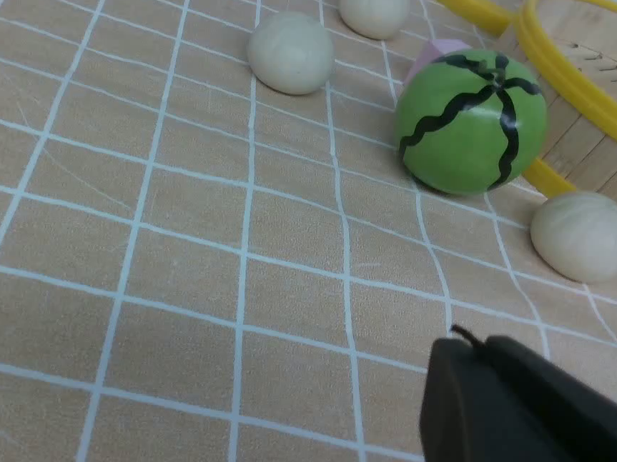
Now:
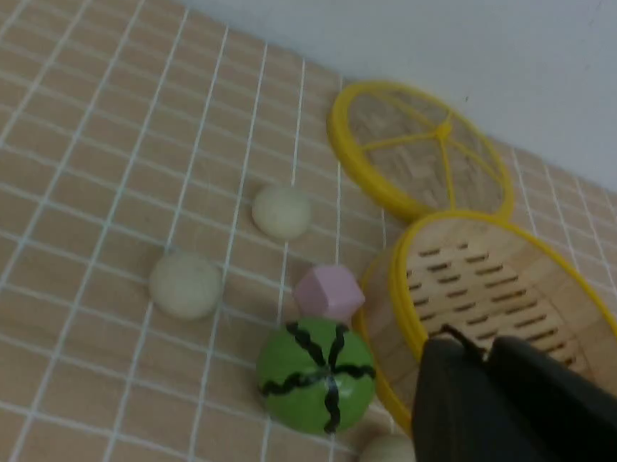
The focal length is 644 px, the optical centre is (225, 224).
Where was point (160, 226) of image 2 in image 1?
[244, 15]
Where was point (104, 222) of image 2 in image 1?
[182, 6]
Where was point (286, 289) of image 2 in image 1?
[395, 81]
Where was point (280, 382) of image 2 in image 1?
[439, 112]
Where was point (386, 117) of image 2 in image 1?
out of view
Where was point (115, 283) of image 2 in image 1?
[210, 59]
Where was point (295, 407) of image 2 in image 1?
[461, 138]
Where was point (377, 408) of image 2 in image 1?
[526, 187]
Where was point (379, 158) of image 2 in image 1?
out of view
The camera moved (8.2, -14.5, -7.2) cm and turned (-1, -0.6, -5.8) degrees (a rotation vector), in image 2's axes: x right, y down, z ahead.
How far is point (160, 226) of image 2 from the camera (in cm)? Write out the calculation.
In image 1: (244, 15)
Lens distortion: small
Without the rotation = (244, 15) rotated by (1, 0.6, 5.8) degrees = (273, 6)
Disparity in y = 6 - 226 = -220 px
Pixels from centre = 6 - 224 = -218 px
Depth = (focal length · move down - pixels from centre · move ahead) / disparity = (644 · (-14.5) - (-218) · (-7.2)) / (-220) = (-9338 - 1569.6) / (-220) = -10907.6 / (-220) = 49.6 cm
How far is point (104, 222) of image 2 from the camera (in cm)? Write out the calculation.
In image 1: (182, 6)
Lens distortion: small
Without the rotation = (182, 6) rotated by (1, 0.6, 5.8) degrees = (211, -9)
Disparity in y = -9 - 222 = -231 px
Pixels from centre = -9 - 224 = -233 px
Depth = (focal length · move down - pixels from centre · move ahead) / disparity = (644 · (-14.5) - (-233) · (-7.2)) / (-231) = (-9338 - 1677.6) / (-231) = -11015.6 / (-231) = 47.7 cm
